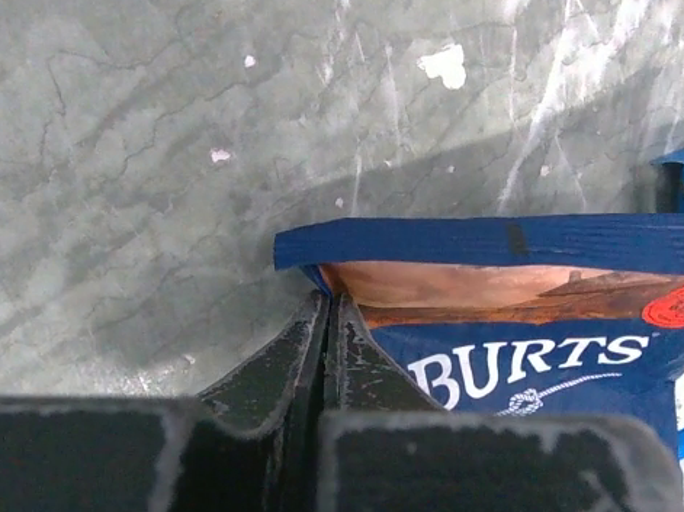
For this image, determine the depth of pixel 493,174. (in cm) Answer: 16.2
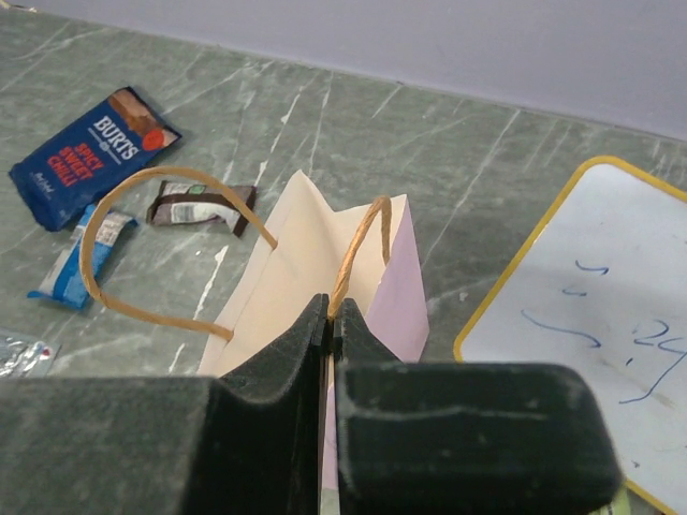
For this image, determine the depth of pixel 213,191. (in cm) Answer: 47.0
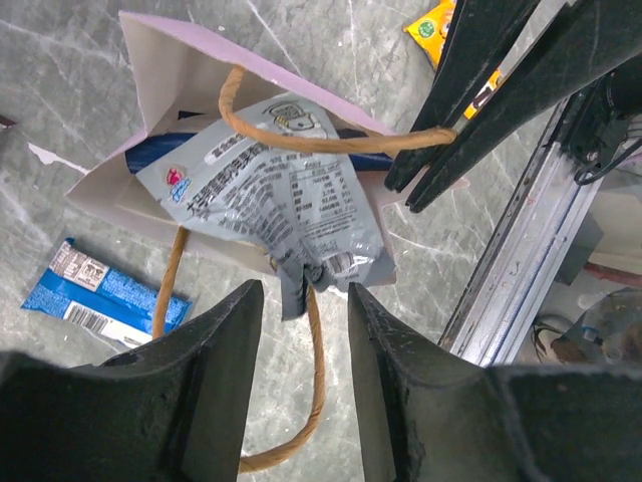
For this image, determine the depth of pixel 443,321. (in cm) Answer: 43.9
